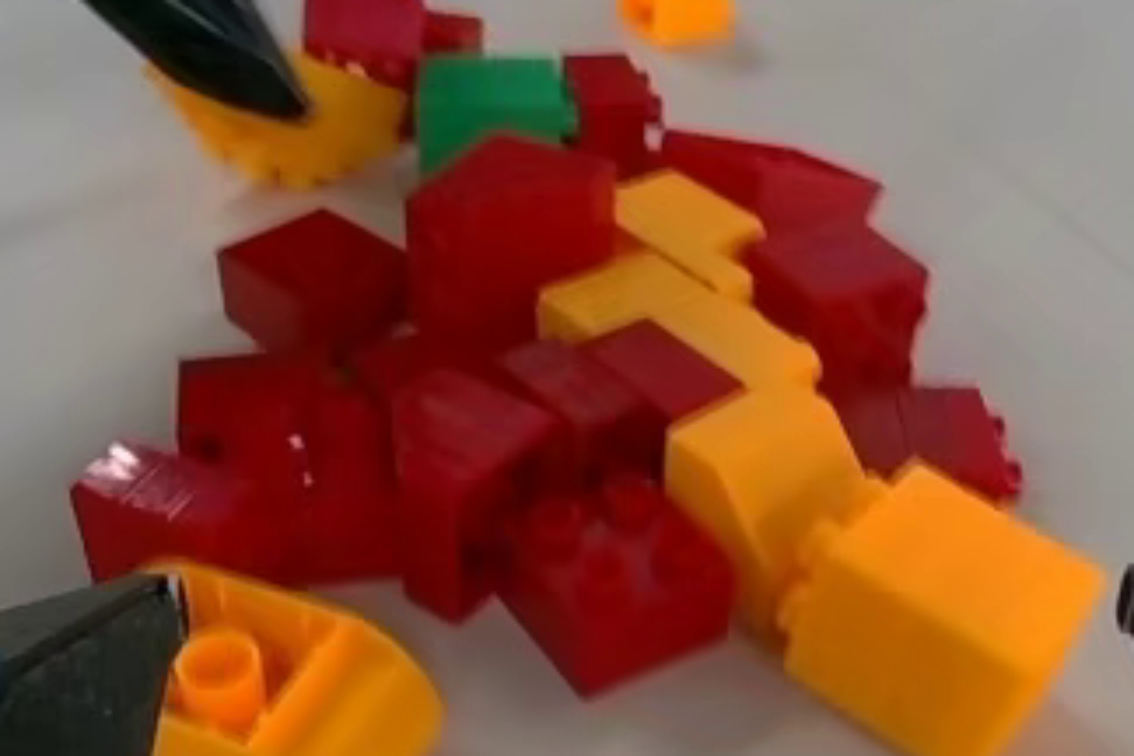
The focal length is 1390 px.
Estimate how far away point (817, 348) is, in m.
0.292
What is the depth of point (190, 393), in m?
0.267
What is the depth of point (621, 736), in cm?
23.0
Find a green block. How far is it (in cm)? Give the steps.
Position in the image: (470, 99)
Edges: (419, 119), (565, 82)
Span in the image = √((565 - 419)² + (119 - 82)²) = 151 px
True span ≈ 3.9 cm
Distance from the camera = focal length · true span / span in the image = 1390 · 3.9 / 151 = 35.9 cm
